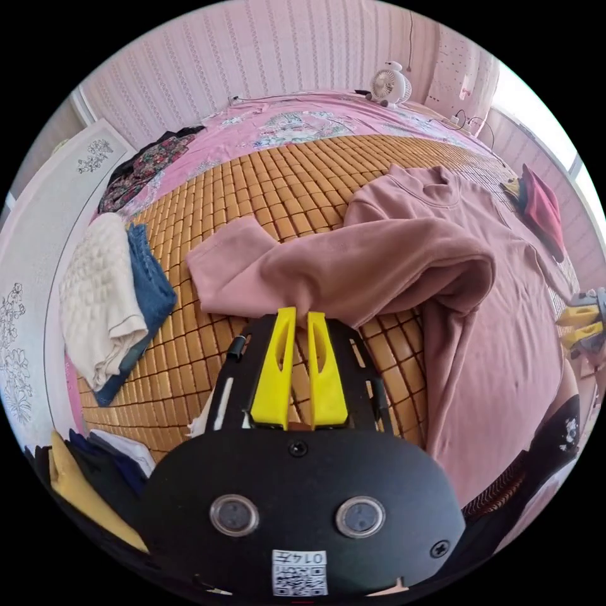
(1) How far away does the surface at [209, 259] sit from the point where this was shot, in cm? Answer in JSON.
Solution: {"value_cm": 22.3}
(2) Does the surface at [177, 196] fall at a range of less than 52cm from the camera? Answer in JSON.
Solution: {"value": true}
(3) which is nearer, the surface at [274, 196] or the surface at [243, 282]
Answer in JSON.
Solution: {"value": "surface at [243, 282]"}
(4) Need the closer of the surface at [445, 367] and the surface at [433, 200] to the camera. Answer in JSON.
Solution: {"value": "surface at [445, 367]"}
(5) Camera distance of the surface at [278, 186], in cm? Answer in JSON.
Solution: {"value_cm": 27.3}
